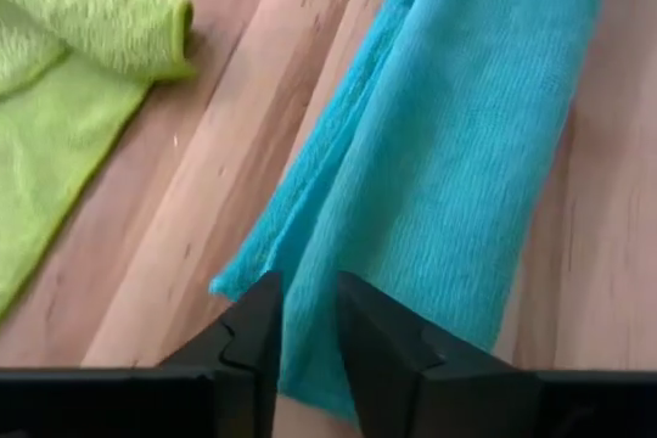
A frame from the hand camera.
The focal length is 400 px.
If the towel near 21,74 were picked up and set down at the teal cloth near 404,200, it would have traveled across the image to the right.
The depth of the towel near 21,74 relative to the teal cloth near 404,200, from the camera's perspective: farther.
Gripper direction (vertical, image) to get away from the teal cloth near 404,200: down.
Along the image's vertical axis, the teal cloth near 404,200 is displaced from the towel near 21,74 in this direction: down.
